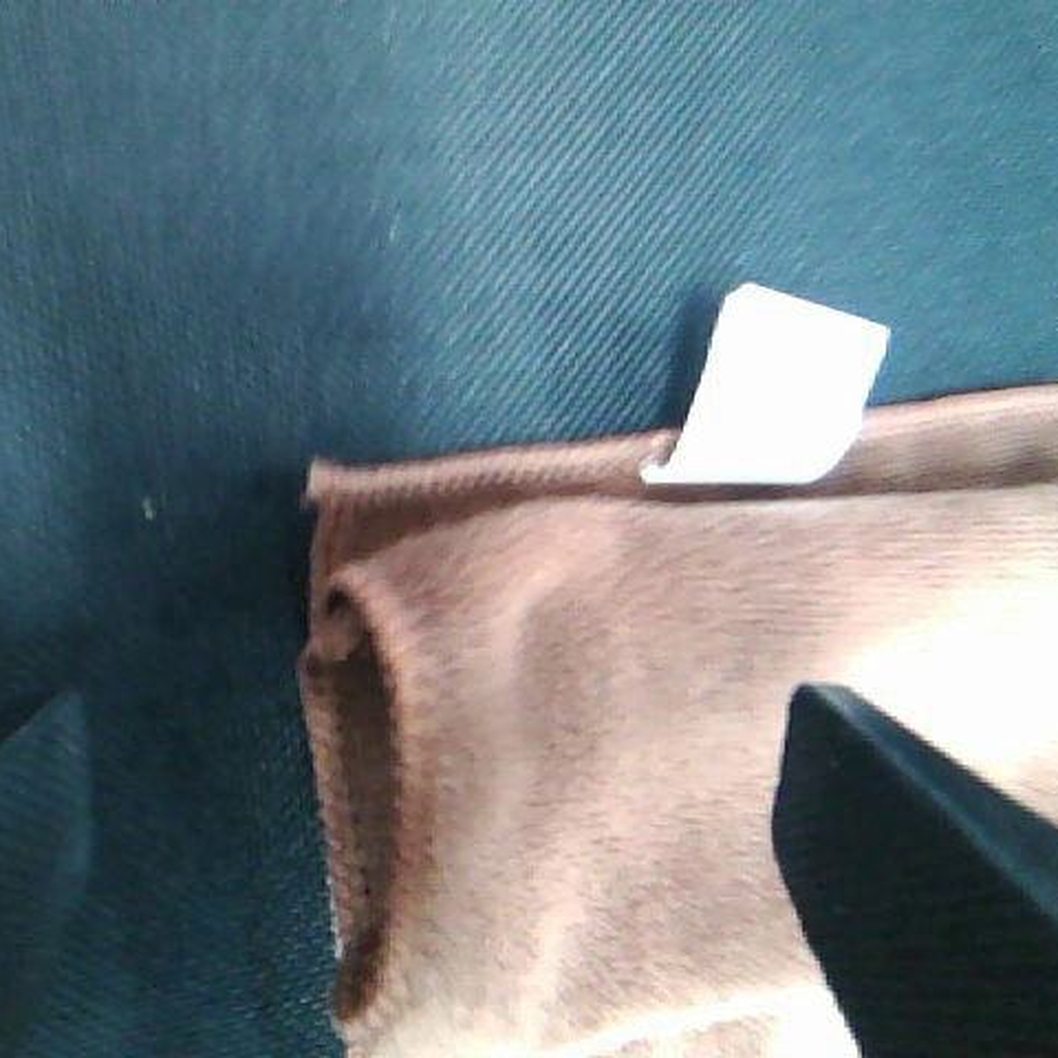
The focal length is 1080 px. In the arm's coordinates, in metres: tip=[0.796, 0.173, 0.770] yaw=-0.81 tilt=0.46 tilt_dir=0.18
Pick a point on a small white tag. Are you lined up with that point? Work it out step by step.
Small white tag: pixel (787, 375)
Spot straight below the gripper: (382, 723)
Gap right in the image ~ 0.069 m
Gap up in the image ~ 0.050 m
Image right, in the arm's axes = (cos(yaw), sin(yaw)) = (cos(-0.81), sin(-0.81)) = (0.689, -0.724)
Image up, in the arm's axes = (-sin(yaw), cos(yaw)) = (0.724, 0.689)
Move = gap right * image right + gap up * image up = 0.069 * (0.689, -0.724) + 0.050 * (0.724, 0.689) = (0.084, -0.016) m
New position = tip + move = (0.796, 0.173) + (0.084, -0.016) = (0.880, 0.157) m
Length of the move = sqrt(0.084**2 + (-0.016)**2) = 0.086 m
Lined up (within 0.02 m)? 0.086 >= 0.02, so no
